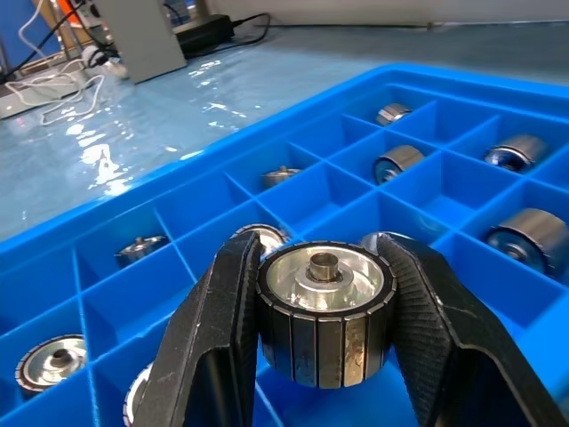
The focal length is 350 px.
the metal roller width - 2.9 centimeters
